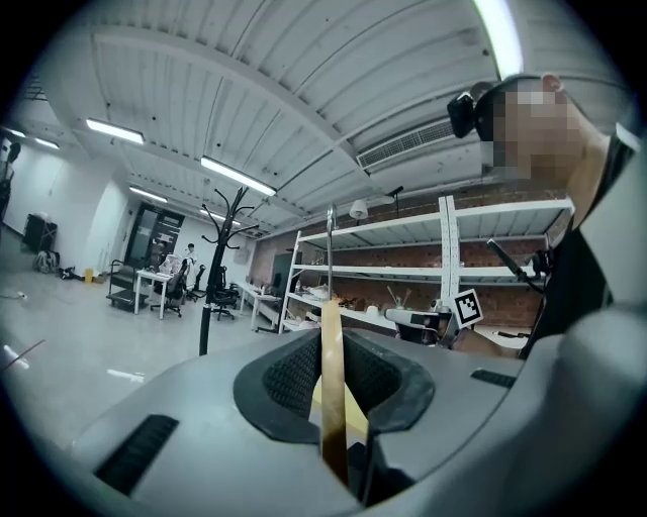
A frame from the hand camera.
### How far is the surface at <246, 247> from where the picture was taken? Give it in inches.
226.3

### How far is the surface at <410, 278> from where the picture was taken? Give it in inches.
61.9

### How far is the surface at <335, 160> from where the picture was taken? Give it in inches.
76.0

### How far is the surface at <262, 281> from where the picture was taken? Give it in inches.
182.5

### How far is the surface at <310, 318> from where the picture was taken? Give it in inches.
86.1

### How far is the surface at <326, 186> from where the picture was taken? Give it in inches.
101.1

